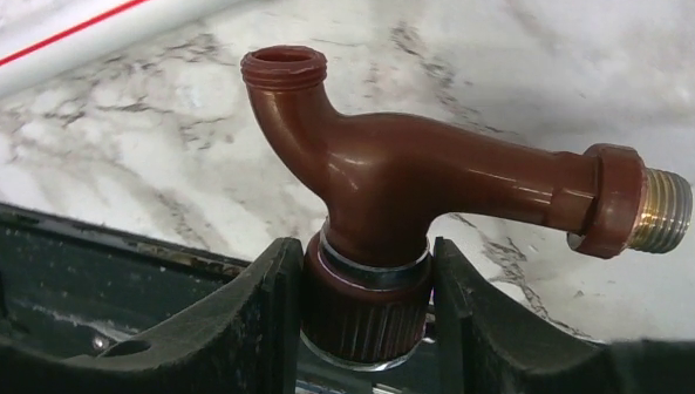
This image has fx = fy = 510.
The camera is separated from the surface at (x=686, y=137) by 16.5 cm.
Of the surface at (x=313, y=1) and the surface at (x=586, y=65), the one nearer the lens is the surface at (x=586, y=65).
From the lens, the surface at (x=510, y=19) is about 17.0 cm away.
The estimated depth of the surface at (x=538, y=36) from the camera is 17.0 cm.
